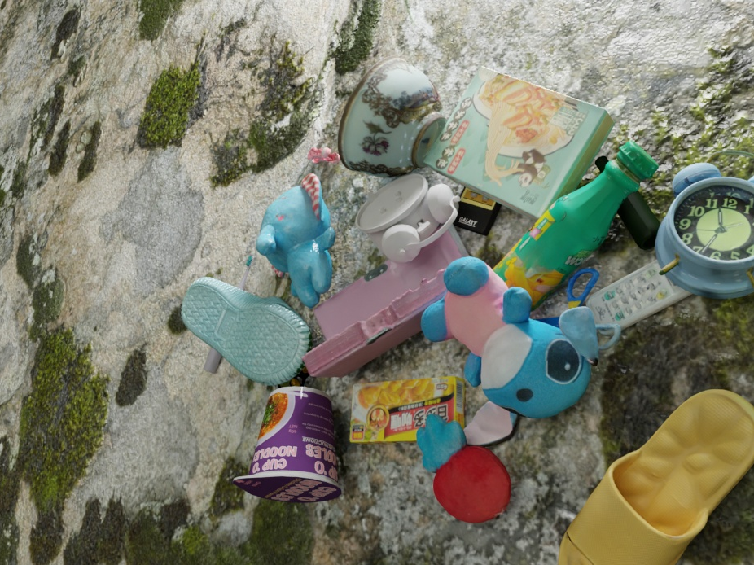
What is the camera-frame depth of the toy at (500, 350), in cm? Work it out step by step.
Edge pixels: (476, 257), (540, 418)
Physical span across the line of sight ≈ 18.7 cm
Span in the image = √((540 − 476)² + (418 − 257)²) = 173 px
Focal length ≈ 750 px
Distance from the camera = focal length × physical span ÷ span in the image = 750 × 18.7 ÷ 173 = 81.1 cm
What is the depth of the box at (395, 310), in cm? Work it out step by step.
Edge pixels: (453, 226), (311, 375)
Physical span across the line of sight ≈ 25.7 cm
Span in the image = √((453 − 311)² + (375 − 226)²) = 206 px
Distance from the camera = focal length × physical span ÷ span in the image = 750 × 25.7 ÷ 206 = 93.6 cm
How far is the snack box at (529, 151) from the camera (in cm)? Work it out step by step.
Edge pixels: (456, 105), (584, 173)
Physical span across the line of sight ≈ 17.6 cm
Span in the image = √((584 − 456)² + (173 − 105)²) = 145 px
Distance from the camera = focal length × physical span ÷ span in the image = 750 × 17.6 ÷ 145 = 91.0 cm
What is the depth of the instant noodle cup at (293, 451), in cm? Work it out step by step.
Edge pixels: (286, 386), (286, 502)
Physical span across the line of sight ≈ 14.7 cm
Span in the image = 502 − 386 = 116 px
Distance from the camera = focal length × physical span ÷ span in the image = 750 × 14.7 ÷ 116 = 95.0 cm
